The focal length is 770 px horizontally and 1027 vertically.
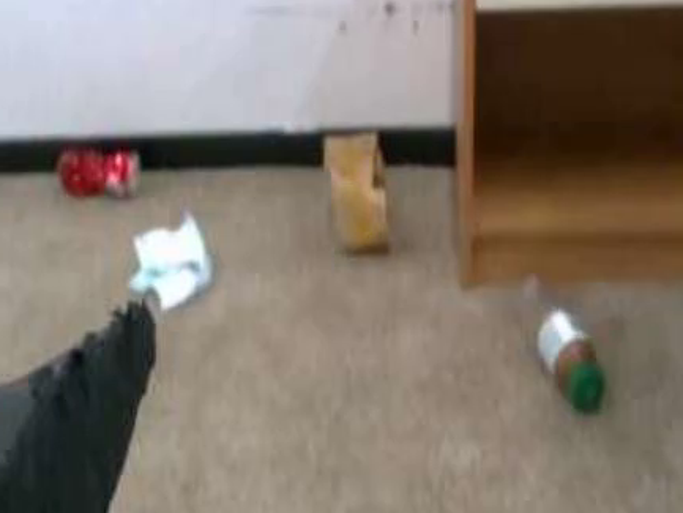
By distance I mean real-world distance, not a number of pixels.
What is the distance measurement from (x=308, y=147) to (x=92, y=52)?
357mm

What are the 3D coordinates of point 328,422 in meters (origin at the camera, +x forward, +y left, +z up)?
(0.828, 0.012, -0.136)

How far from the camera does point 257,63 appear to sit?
1251mm

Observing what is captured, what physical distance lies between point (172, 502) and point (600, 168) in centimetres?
68.1

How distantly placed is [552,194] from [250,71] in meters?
0.513

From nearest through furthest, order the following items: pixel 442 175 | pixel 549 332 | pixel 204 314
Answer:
pixel 549 332, pixel 204 314, pixel 442 175

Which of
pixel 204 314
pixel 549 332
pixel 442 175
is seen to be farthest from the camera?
pixel 442 175

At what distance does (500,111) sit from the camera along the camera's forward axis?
47.45 inches

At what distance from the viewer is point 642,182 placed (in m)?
1.033

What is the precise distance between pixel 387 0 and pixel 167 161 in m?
0.417

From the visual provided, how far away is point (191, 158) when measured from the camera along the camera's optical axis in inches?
51.67

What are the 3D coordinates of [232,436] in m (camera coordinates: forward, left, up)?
(0.824, 0.114, -0.146)

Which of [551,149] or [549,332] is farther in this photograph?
[551,149]

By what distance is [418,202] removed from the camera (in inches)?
46.40

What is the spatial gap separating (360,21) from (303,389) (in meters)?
0.515

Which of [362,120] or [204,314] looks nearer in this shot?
[204,314]

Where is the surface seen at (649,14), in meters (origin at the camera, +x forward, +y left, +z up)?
(1.133, -0.463, 0.271)

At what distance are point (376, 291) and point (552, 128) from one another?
38.1cm

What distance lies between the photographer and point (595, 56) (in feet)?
3.814

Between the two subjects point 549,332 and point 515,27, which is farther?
point 515,27

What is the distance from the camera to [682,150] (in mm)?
1095

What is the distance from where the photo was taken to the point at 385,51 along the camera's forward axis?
1.222 metres

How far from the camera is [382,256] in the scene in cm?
107.3
